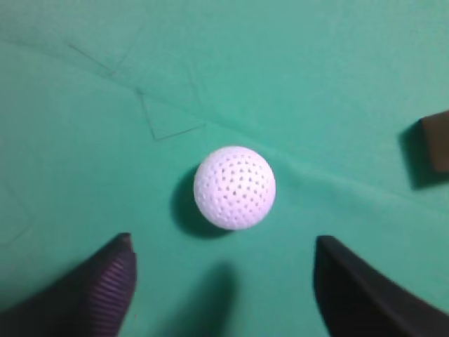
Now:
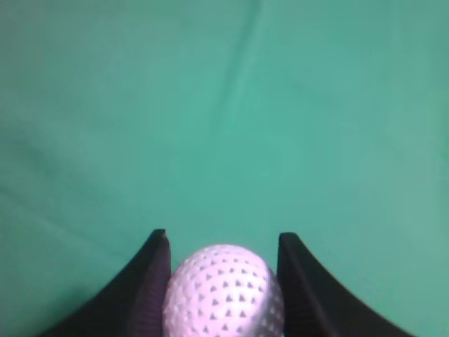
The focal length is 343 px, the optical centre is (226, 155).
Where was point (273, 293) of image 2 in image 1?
moved
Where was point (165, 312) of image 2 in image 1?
moved
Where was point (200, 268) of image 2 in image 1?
moved
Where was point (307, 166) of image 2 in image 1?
out of view
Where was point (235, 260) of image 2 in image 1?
moved
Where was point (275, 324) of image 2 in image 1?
moved
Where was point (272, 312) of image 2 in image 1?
moved
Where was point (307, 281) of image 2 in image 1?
on the gripper
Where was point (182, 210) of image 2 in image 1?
out of view
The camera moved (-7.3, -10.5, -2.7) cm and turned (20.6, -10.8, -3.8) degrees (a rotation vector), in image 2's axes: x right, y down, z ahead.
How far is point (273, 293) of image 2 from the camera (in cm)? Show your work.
In image 1: it moved, so can't triangulate
Estimated depth ≈ 10.1 cm
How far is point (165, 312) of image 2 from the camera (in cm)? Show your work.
In image 1: it moved, so can't triangulate
Estimated depth ≈ 9.7 cm
